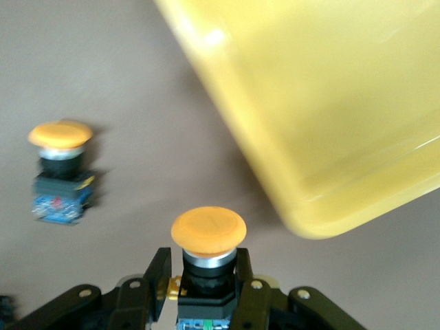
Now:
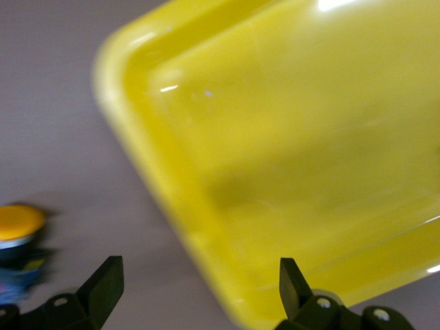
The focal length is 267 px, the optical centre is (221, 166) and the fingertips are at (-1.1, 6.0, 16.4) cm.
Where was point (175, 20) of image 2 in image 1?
out of view
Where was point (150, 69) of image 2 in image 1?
out of view
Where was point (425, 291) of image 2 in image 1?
out of view
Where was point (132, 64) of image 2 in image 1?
out of view
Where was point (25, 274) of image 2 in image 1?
[81, 190]
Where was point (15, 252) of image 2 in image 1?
[69, 165]
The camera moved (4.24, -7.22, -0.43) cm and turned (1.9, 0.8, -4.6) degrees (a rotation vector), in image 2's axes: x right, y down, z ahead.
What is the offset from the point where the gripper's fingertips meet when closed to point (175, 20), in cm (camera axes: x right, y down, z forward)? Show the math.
Match in image 1: out of view, so can't triangulate
Depth by eye ≈ 16.4 cm
Right of the camera = (x − centre x) × depth ÷ focal length = (175 − 221) × 16.4 ÷ 267 = -2.8 cm
Down from the camera = (y − centre y) × depth ÷ focal length = (20 − 166) × 16.4 ÷ 267 = -9.0 cm
From the fingertips = (right, down, depth) − fingertips = (-2.8, -9.0, 16.4) − (-1.1, 6.0, 16.4) = (-1.7, -15.0, 0.0) cm
Between the fingers? no
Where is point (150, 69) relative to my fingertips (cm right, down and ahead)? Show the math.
Match in image 1: out of view, so can't triangulate
Depth by eye ≈ 19.3 cm
Right of the camera = (x − centre x) × depth ÷ focal length = (150 − 221) × 19.3 ÷ 267 = -5.1 cm
Down from the camera = (y − centre y) × depth ÷ focal length = (69 − 166) × 19.3 ÷ 267 = -7.0 cm
From the fingertips = (right, down, depth) − fingertips = (-5.1, -7.0, 19.3) − (-1.1, 6.0, 16.4) = (-4.0, -13.0, 2.9) cm
Between the fingers? no
